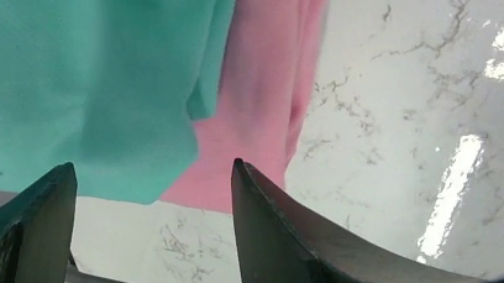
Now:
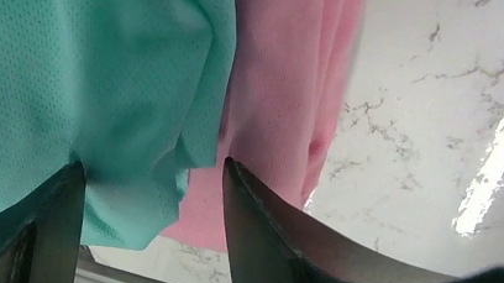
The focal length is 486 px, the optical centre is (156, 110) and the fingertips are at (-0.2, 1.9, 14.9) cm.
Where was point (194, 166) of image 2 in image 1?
[204, 110]
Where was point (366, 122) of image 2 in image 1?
[334, 100]
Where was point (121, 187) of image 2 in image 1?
[135, 140]
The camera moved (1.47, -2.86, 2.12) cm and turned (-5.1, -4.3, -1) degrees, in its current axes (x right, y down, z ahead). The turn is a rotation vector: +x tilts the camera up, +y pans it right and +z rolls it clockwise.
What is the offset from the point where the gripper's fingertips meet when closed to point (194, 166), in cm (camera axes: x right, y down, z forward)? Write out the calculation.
Match in image 1: (204, 110)
Lens distortion: small
With the camera's turn undone = (204, 110) rotated by (5.1, 4.3, 1) degrees = (242, 68)
Disparity in y = 68 - 166 = -98 px
Pixels from centre = 68 - 110 = -42 px
Depth = (focal length * move down - pixels from centre * move ahead) / disparity = (486 * (-2.86) - (-42) * 2.12) / (-98) = (-1389.96 - (-89.04)) / (-98) = -1300.92 / (-98) = 13.3 cm
Right of the camera = (x - centre x) * depth / focal length = (194 - 156) * 13.3 / 486 = 1.0 cm
Down from the camera = (y - centre y) * depth / focal length = (166 - 110) * 13.3 / 486 = 1.5 cm
From the fingertips = (right, down, depth) - fingertips = (1.0, 1.5, 13.3) - (-0.2, 1.9, 14.9) = (1.2, -0.4, -1.6) cm
Between the fingers? maybe
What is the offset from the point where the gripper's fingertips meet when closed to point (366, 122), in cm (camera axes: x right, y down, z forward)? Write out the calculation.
Match in image 1: (334, 100)
Lens distortion: small
With the camera's turn undone = (334, 100) rotated by (5.1, 4.3, 1) degrees = (378, 59)
Disparity in y = 59 - 122 = -63 px
Pixels from centre = 59 - 110 = -51 px
Depth = (focal length * move down - pixels from centre * move ahead) / disparity = (486 * (-2.86) - (-51) * 2.12) / (-63) = (-1389.96 - (-108.12)) / (-63) = -1281.84 / (-63) = 20.3 cm
Right of the camera = (x - centre x) * depth / focal length = (366 - 156) * 20.3 / 486 = 8.8 cm
Down from the camera = (y - centre y) * depth / focal length = (122 - 110) * 20.3 / 486 = 0.5 cm
From the fingertips = (right, down, depth) - fingertips = (8.8, 0.5, 20.3) - (-0.2, 1.9, 14.9) = (9.0, -1.4, 5.4) cm
Between the fingers? no
